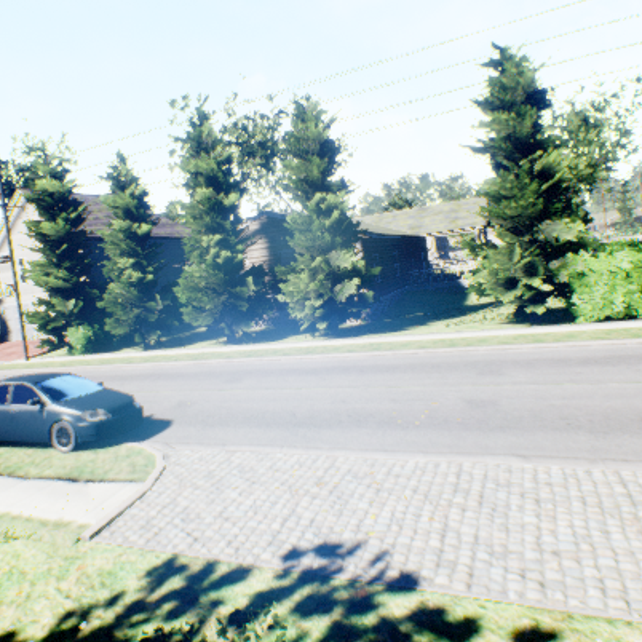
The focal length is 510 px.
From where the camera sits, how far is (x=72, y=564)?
6.83 metres

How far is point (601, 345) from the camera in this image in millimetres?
15874

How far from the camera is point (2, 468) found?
10600 millimetres

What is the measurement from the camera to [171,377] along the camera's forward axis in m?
18.9

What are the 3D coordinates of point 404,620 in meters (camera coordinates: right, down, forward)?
(0.79, 2.87, 5.25)

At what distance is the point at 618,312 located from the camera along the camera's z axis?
62.1ft

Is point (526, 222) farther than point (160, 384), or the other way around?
point (526, 222)

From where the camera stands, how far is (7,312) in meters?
38.7

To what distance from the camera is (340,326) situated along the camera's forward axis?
27.2m

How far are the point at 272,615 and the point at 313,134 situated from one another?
65.6ft

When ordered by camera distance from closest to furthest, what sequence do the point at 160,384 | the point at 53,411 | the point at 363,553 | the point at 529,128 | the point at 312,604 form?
the point at 312,604 → the point at 363,553 → the point at 53,411 → the point at 160,384 → the point at 529,128

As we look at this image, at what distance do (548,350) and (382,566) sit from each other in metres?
11.8

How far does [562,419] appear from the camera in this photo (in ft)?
33.1

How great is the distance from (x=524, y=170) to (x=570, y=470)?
14.1 meters

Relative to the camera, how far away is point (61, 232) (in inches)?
1113

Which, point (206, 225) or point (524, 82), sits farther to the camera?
point (206, 225)

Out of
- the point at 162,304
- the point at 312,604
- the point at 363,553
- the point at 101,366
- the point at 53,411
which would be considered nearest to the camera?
the point at 312,604

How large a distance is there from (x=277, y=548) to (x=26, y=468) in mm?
6680

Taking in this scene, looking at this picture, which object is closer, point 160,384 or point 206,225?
point 160,384

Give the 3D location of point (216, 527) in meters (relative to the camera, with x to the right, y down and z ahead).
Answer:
(-1.50, 2.89, 7.35)

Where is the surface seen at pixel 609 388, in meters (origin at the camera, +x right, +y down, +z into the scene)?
(6.16, 1.41, 11.62)

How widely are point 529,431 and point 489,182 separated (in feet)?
45.5

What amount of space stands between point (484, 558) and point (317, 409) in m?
6.79
